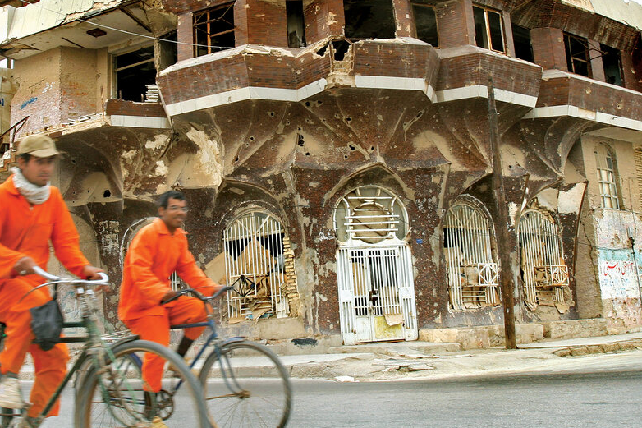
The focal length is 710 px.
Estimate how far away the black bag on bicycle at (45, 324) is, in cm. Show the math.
Endpoints: (45, 303), (49, 349)
True size ≈ 22.9 cm
Size in pixels = sqrt((49 - 45)^2 + (349 - 303)^2) = 46 px
Distance from the camera = focal length * true size / size in pixels = 710 * 22.9 / 46 = 353.5 cm
